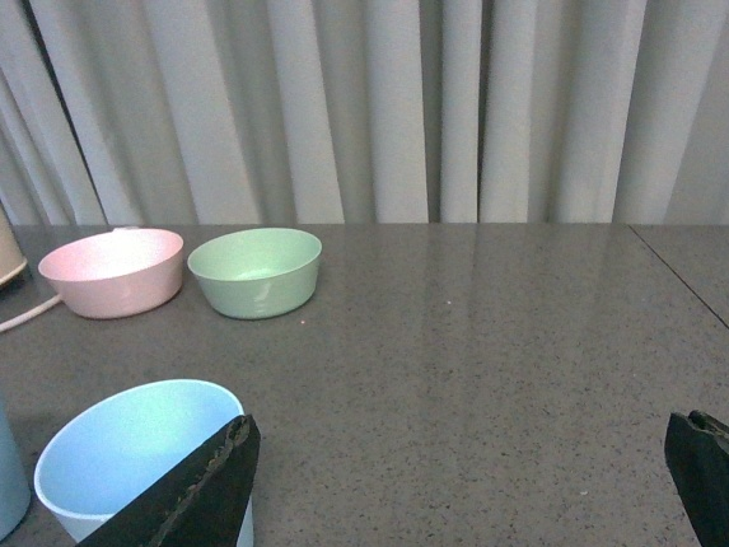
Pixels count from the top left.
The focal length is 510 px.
sideways and up-down gripper shift to the blue cup at (15, 492) = Left 21 centimetres and down 15 centimetres.
jaw tips to the blue cup at (15, 492) forward along the gripper's axis = 10 centimetres.
